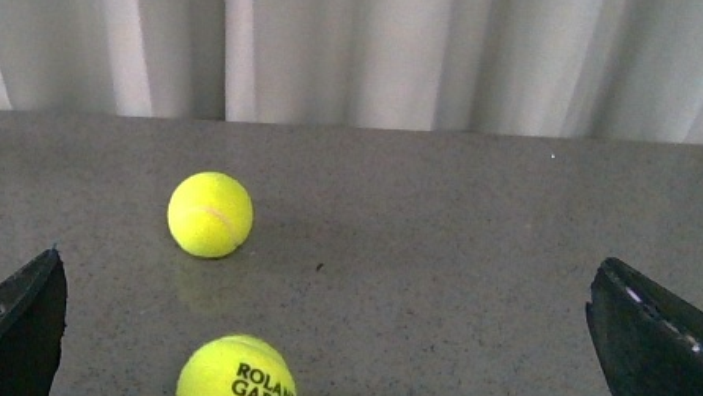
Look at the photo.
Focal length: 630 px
Operator: Give the horizontal offset in the image from the fingertips to the lettered ball at pixel 235,384.
Robot: 0.024 m to the left
Operator: Give the along-axis distance from the fingertip plane to the lettered ball at pixel 235,384.
Robot: approximately 0.145 m
